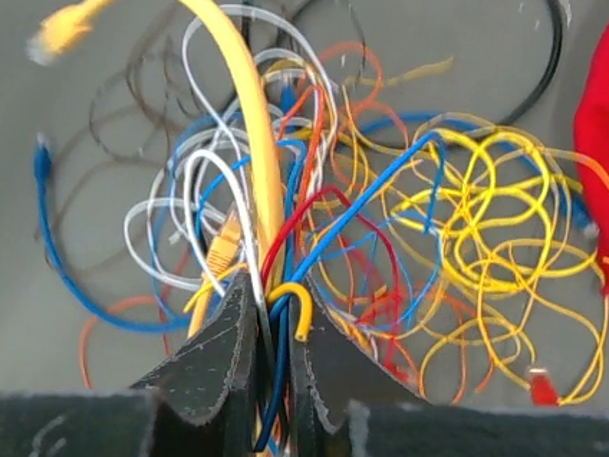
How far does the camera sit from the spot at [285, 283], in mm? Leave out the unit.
132
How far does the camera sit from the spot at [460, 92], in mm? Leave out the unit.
445
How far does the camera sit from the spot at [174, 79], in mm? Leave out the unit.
503
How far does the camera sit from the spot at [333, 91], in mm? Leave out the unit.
465
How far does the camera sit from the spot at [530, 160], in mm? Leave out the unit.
413
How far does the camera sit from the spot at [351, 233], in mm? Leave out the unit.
433
